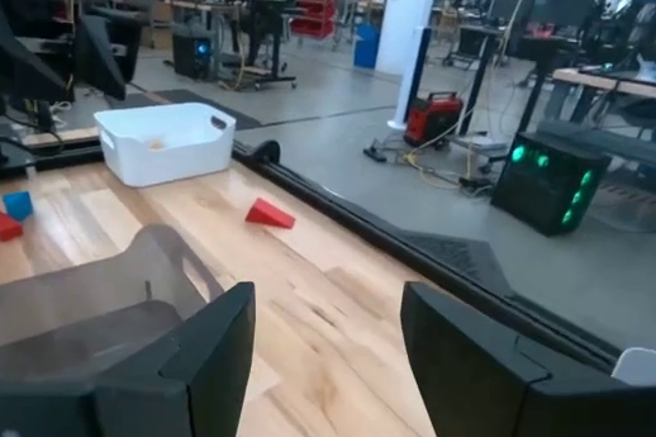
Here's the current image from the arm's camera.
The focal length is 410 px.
The horizontal offset in the image from the tool tip to the red block at (265, 214) is 5 cm to the left.
The distance from the camera to the red block at (265, 214) comes out to 55 cm.
